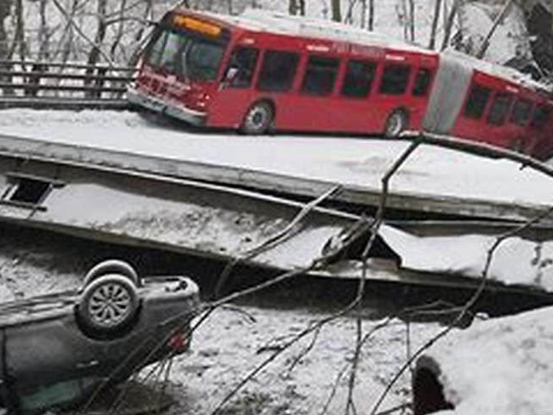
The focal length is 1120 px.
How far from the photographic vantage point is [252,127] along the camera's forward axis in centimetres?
1872

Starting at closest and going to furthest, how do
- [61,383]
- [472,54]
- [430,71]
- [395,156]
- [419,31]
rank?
1. [61,383]
2. [395,156]
3. [430,71]
4. [472,54]
5. [419,31]

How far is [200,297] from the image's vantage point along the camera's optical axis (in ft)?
40.8

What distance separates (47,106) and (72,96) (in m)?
1.71

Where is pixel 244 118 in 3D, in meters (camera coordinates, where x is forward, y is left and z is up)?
(18.55, 0.54, 1.47)

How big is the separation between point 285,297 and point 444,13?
91.7ft

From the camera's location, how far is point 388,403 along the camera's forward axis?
740 cm

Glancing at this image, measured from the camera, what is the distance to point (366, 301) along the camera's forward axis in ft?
45.3

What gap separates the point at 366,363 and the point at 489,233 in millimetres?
2981

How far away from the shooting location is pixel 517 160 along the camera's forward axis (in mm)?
2981

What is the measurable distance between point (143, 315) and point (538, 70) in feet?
62.9

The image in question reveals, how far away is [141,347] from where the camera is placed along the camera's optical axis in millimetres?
4718

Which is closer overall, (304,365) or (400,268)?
(304,365)

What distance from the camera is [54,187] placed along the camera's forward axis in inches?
574

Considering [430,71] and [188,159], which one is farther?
[430,71]

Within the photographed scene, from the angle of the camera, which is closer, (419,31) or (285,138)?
(285,138)

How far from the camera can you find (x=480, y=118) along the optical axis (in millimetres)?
22689

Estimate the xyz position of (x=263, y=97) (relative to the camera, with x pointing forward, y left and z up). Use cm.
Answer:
(1856, 21, 182)

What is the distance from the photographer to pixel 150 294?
383 inches

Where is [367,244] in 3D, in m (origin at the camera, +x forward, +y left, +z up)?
(3.35, -0.27, -0.11)

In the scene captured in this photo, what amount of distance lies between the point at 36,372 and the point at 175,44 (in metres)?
9.81

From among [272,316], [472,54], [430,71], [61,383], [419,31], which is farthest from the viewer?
[419,31]

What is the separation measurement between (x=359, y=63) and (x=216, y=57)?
10.0 ft
